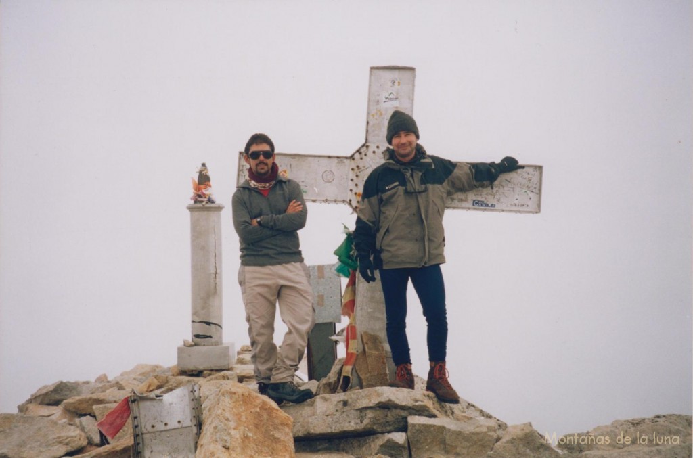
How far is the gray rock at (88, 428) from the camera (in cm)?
645.7
